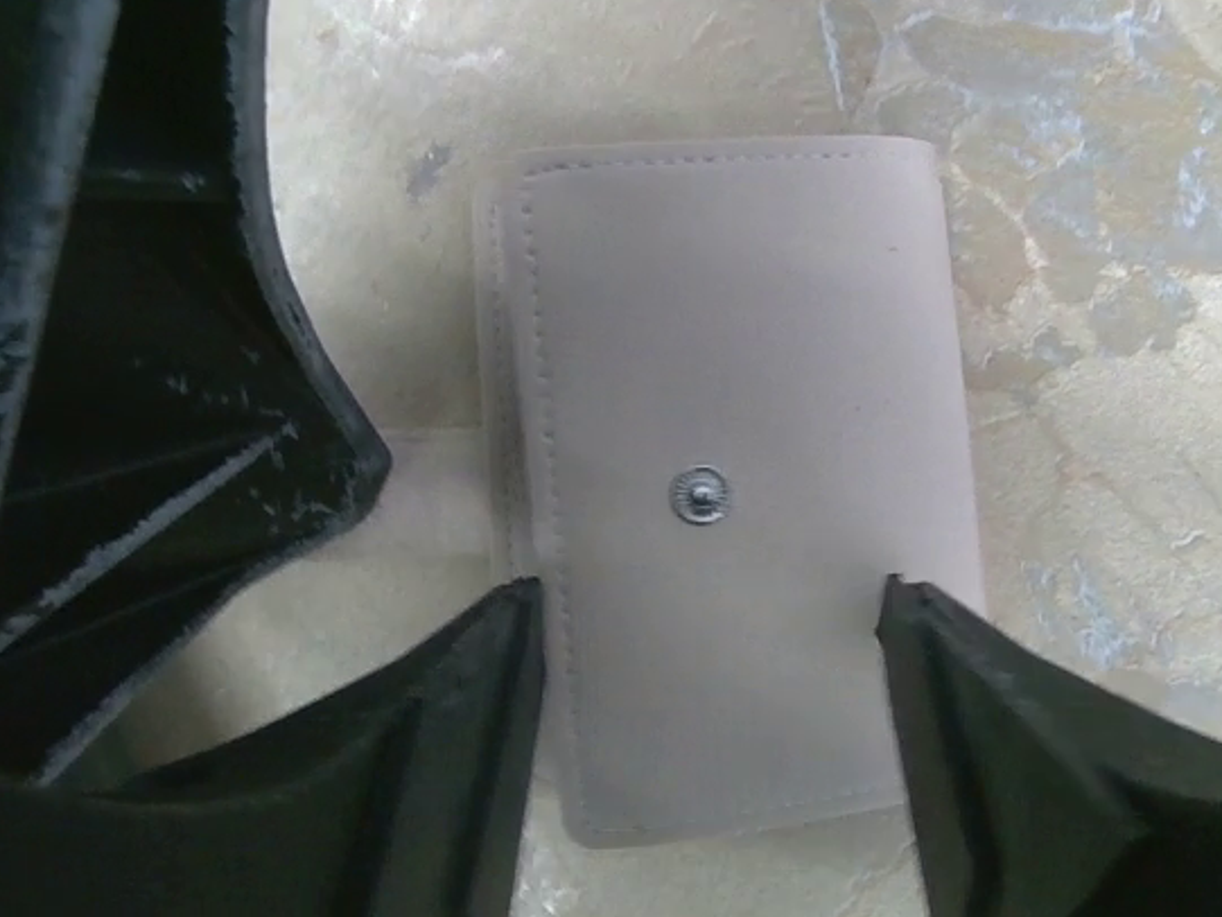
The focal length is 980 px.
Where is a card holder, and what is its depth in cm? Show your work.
Position in the image: (723, 391)
Edges: (697, 143), (764, 826)
Apparent size = √((764 - 697)² + (826 - 143)²) = 686 px
Real size ≈ 11.1 cm
Distance from the camera = focal length × real size / apparent size = 980 × 11.1 / 686 = 15.9 cm
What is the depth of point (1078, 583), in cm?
17.4
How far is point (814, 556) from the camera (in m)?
0.161
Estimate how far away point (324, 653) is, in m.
0.165
